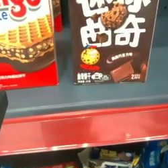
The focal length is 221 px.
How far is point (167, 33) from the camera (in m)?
0.386
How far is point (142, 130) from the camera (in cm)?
23.6
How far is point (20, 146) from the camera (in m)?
0.232
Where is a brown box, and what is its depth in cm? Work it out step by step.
Pixel: (112, 33)
Edges: (71, 36), (152, 36)
Size in the image = 152 − 71 = 81 px
Physical size ≈ 8.6 cm
Depth = focal length × physical size / size in the image = 221 × 8.6 / 81 = 23.5 cm
